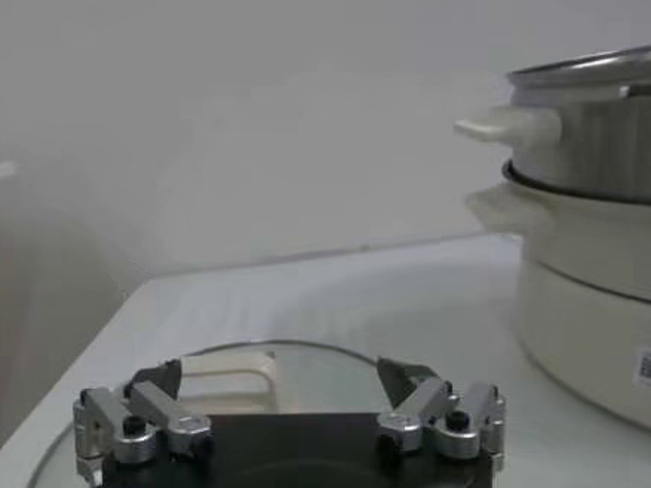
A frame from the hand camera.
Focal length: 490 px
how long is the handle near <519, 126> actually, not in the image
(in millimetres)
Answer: 69 millimetres.
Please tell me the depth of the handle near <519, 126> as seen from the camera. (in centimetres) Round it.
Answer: 29 centimetres.
